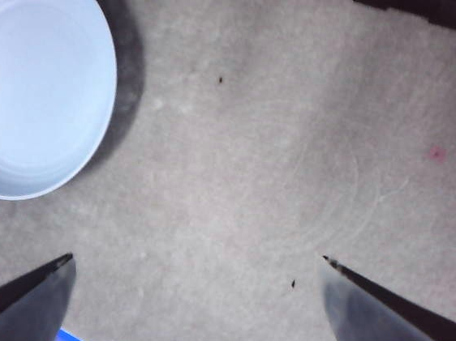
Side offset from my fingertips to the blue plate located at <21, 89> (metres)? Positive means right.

-0.161

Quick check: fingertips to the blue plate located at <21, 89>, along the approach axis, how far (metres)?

0.225

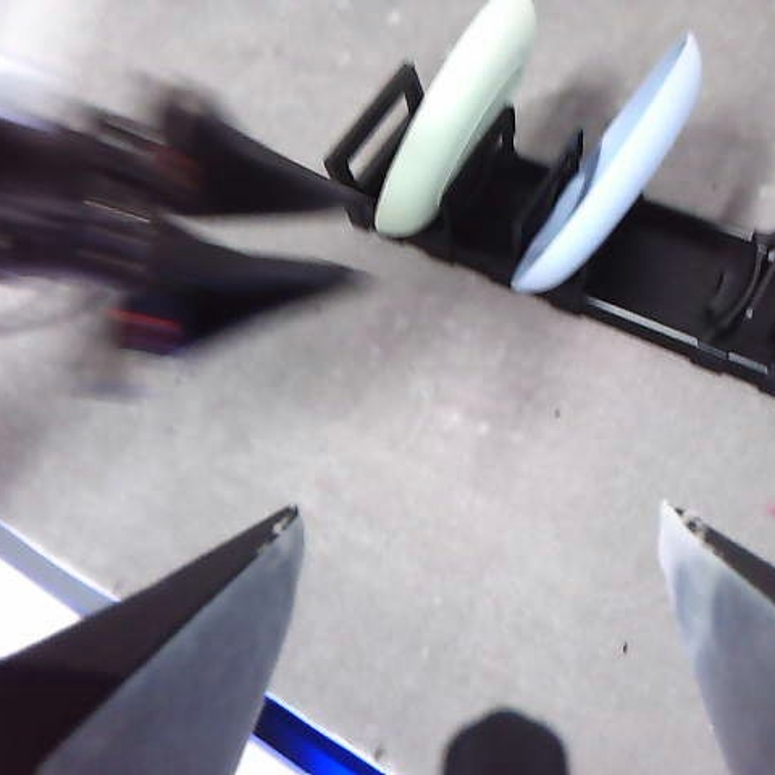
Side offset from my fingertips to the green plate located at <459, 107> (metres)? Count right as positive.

-0.021

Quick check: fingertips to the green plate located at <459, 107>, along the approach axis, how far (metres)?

0.360

